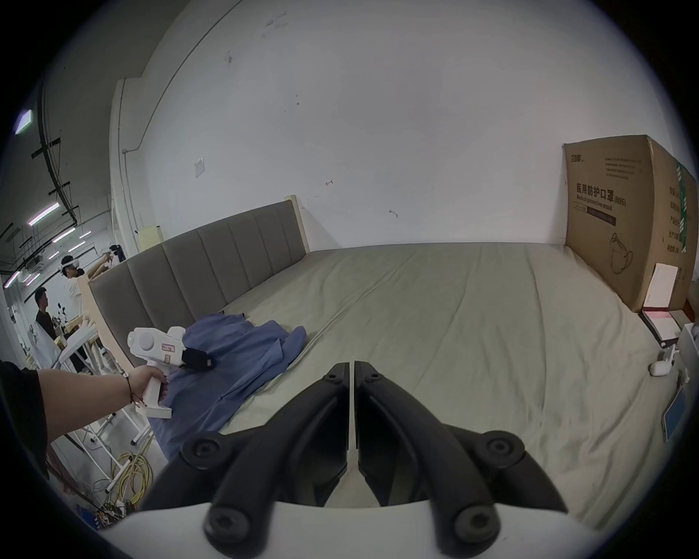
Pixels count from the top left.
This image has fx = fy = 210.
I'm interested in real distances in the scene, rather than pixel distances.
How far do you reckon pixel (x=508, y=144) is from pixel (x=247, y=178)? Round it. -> 164 cm
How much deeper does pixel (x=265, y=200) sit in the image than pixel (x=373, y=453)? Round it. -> 125 cm
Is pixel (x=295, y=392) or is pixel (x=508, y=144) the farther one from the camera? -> pixel (x=508, y=144)
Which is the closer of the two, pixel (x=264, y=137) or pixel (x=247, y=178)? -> pixel (x=264, y=137)
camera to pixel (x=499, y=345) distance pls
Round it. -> 32 cm
